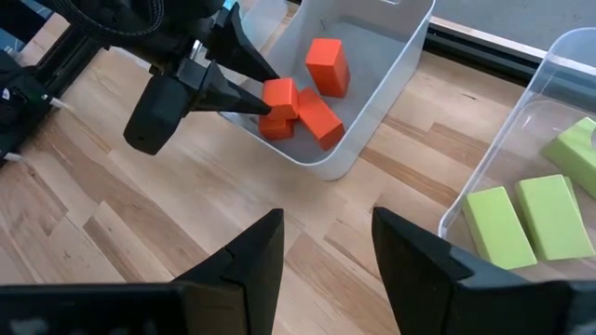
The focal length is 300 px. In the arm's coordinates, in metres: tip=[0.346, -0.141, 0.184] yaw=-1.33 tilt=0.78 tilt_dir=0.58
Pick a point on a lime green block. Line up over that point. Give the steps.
Lime green block: pixel (501, 242)
Where the gripper would land: (381, 258)
Offset right in the picture ~ 0.092 m
Offset up in the picture ~ 0.007 m
Picture right, in the arm's axes = (cos(yaw), sin(yaw)) = (cos(-1.33), sin(-1.33)) = (0.238, -0.971)
Picture up, in the arm's axes = (-sin(yaw), cos(yaw)) = (0.971, 0.238)
Move = offset right * picture right + offset up * picture up = 0.092 * (0.238, -0.971) + 0.007 * (0.971, 0.238) = (0.029, -0.088) m
New position = tip + move = (0.346, -0.141) + (0.029, -0.088) = (0.375, -0.229) m
Distance to move = sqrt(0.029**2 + (-0.088)**2) = 0.093 m
Lined up already (within 0.02 m)? 0.093 >= 0.02, so no
